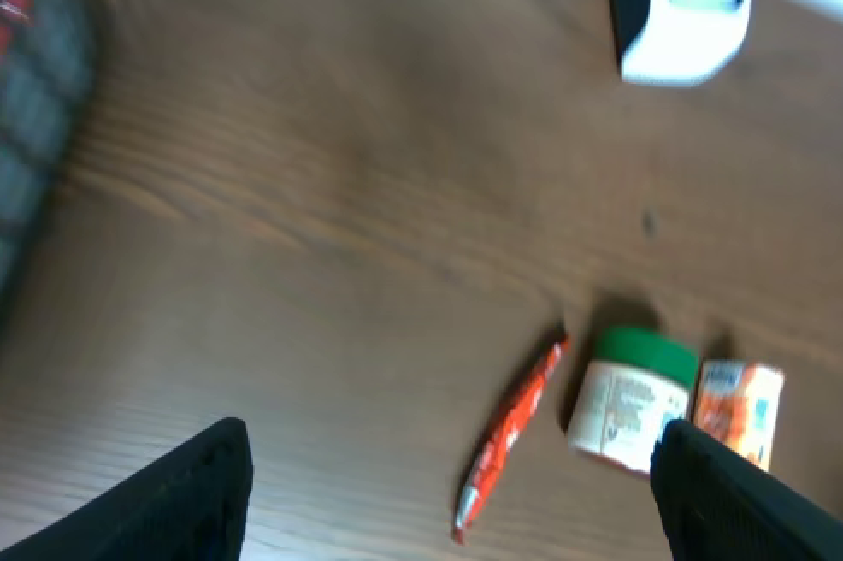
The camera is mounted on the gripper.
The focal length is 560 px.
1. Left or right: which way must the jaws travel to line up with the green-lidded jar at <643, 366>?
That's right.
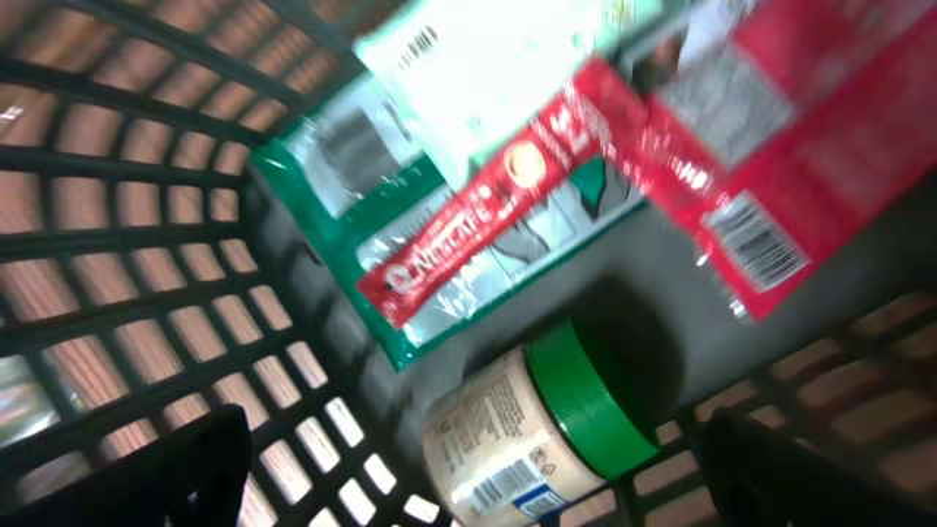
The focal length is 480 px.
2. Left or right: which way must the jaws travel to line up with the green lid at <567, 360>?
That's right.
